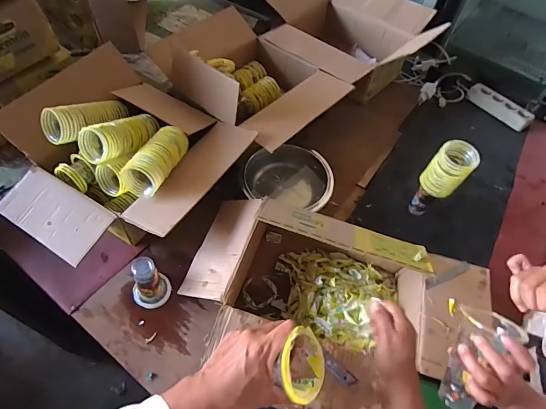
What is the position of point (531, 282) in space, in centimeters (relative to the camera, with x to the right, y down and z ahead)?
(31.9, 9.6, 45.2)

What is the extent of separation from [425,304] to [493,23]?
1.30 m

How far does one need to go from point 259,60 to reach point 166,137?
50.2cm

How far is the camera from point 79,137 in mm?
701

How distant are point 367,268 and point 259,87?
586mm

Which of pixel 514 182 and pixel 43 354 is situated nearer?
pixel 514 182

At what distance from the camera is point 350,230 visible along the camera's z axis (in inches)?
27.92

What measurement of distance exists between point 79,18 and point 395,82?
1012 millimetres

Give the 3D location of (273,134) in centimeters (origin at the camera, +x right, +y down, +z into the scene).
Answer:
(0.2, -16.3, 81.9)

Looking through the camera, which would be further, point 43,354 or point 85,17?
point 43,354

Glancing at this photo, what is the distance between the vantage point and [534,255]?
85.6 centimetres

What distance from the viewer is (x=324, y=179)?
89.4 centimetres

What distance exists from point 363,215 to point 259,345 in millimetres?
587

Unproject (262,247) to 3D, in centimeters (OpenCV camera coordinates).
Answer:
(-2.4, 9.8, 81.2)

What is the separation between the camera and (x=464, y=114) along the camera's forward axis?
3.723 ft

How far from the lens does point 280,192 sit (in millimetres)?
938

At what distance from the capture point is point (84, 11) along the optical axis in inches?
38.95

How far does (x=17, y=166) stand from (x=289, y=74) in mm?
769

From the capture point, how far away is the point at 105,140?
69.2 centimetres

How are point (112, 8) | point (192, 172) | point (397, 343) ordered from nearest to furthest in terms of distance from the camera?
point (397, 343) < point (192, 172) < point (112, 8)

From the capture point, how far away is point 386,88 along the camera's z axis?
47.41 inches

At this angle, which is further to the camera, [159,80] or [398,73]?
[398,73]

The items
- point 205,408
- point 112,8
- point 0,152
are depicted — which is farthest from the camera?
point 112,8
